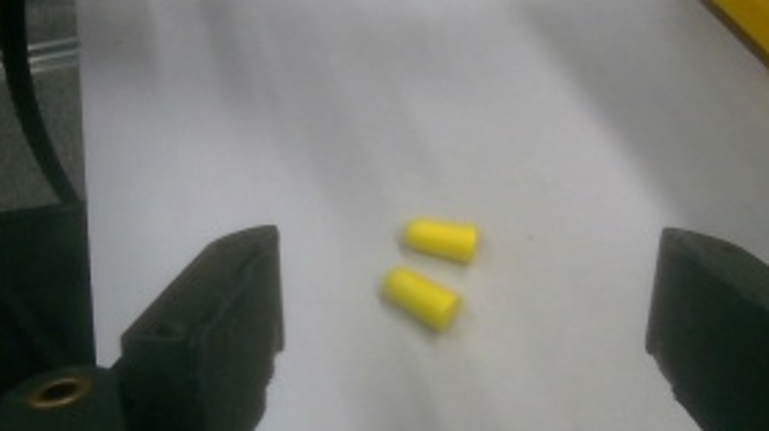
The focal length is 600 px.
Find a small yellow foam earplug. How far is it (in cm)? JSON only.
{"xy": [413, 292], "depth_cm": 18.2}
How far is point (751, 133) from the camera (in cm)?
24.5
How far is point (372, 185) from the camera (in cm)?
22.0
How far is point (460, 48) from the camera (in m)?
0.267
